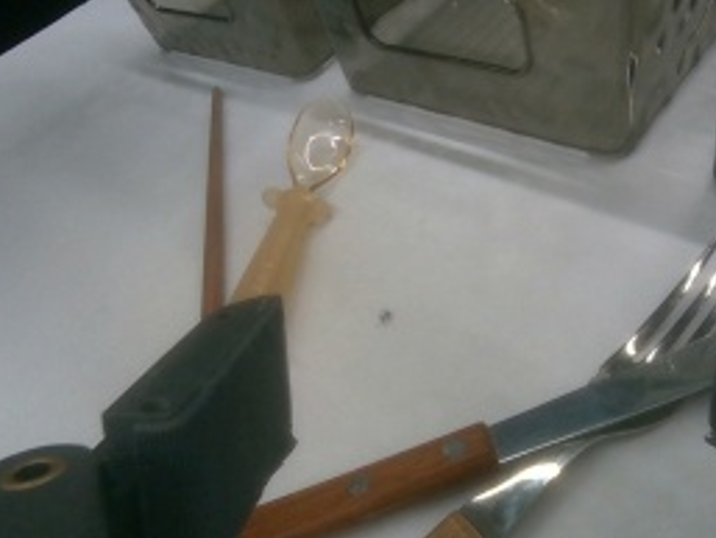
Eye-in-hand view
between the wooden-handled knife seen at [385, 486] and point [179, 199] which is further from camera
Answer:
It's point [179, 199].
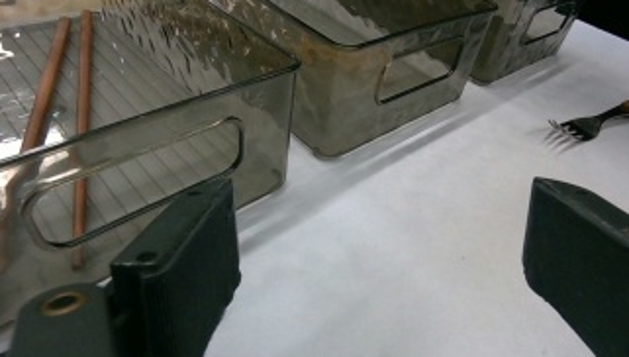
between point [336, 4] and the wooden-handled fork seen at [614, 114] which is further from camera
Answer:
It's point [336, 4].
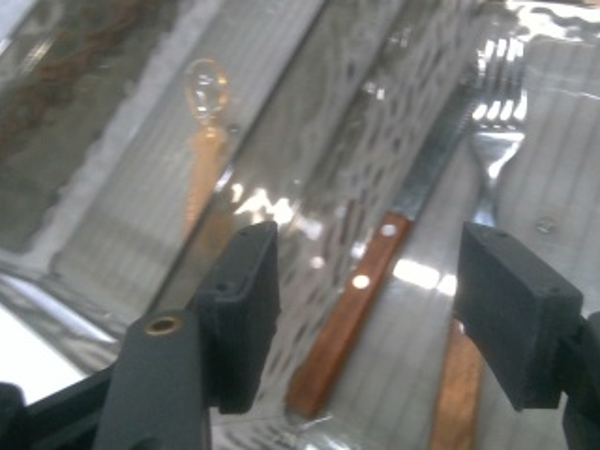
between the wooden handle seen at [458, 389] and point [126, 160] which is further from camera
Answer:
It's point [126, 160].
